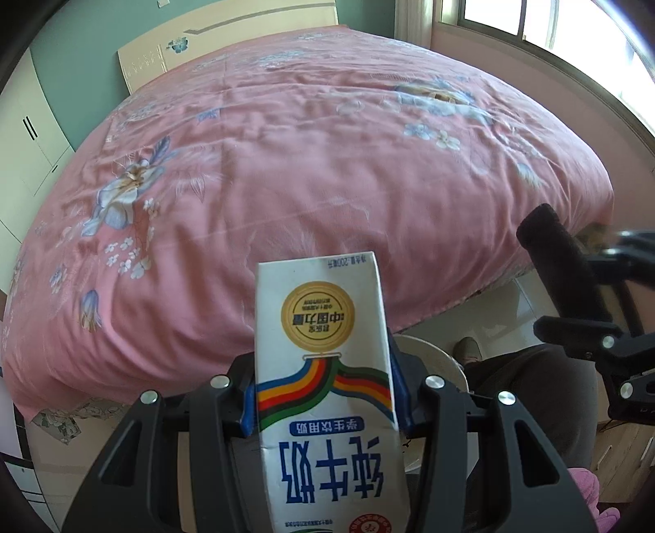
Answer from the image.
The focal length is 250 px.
pixel 279,352 distance from viewpoint (centimetres): 8
distance from pixel 522,144 to pixel 279,352 (centimetres): 49
pixel 227,250 distance to camera (centimetres): 22
nearer the camera, pixel 345,256 or pixel 455,201: pixel 345,256
spatial distance pixel 473,135 to pixel 346,309 (centimetres): 37
